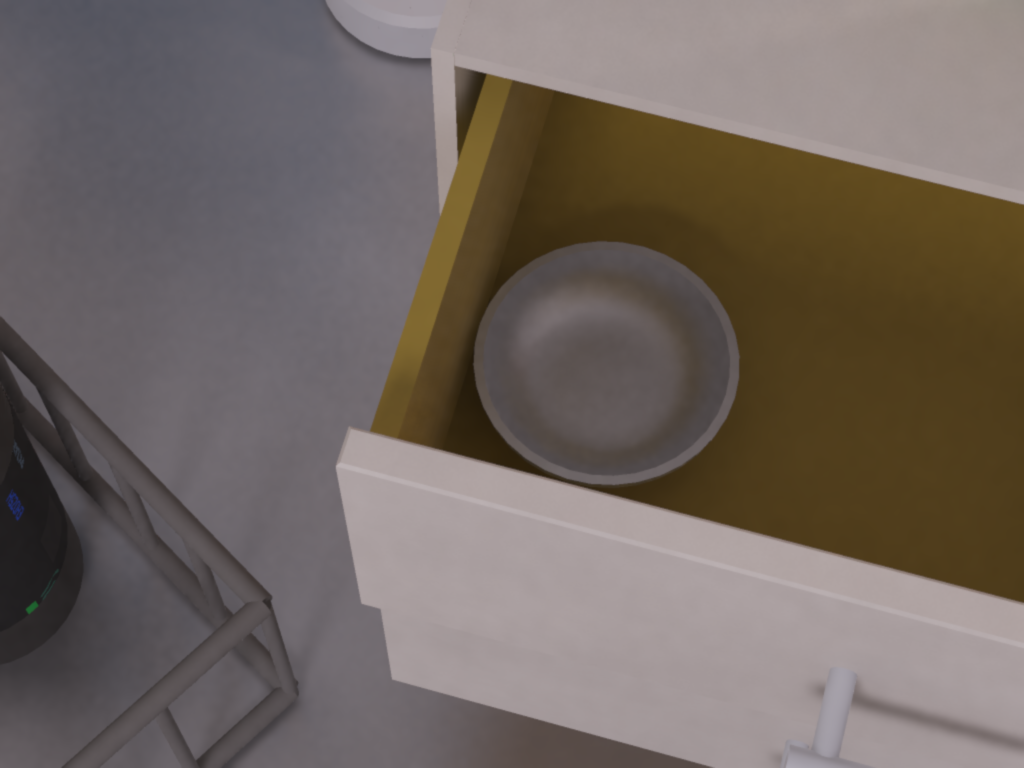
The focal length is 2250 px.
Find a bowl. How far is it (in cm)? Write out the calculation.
Position in the image: (606, 364)
Opposite edges: (474, 364), (738, 364)
Apparent span = 738 - 474 = 264 px
True span ~ 8.4 cm
Distance from the camera = focal length * true span / apparent span = 2250 * 8.4 / 264 = 71.6 cm
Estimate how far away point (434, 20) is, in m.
1.075
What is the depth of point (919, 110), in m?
0.633
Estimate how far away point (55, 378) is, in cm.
89.5
